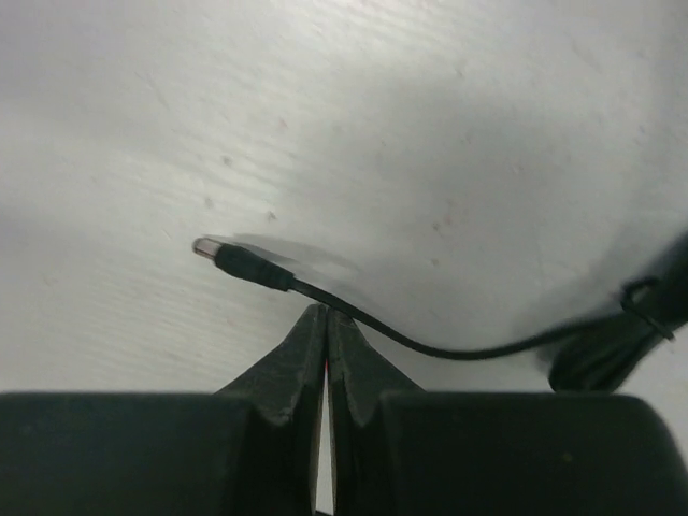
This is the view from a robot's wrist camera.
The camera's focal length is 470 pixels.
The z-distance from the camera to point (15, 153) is 0.14 meters.
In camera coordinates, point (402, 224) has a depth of 0.14 meters.
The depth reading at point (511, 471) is 0.03 meters.
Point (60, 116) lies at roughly 0.13 meters from the camera.
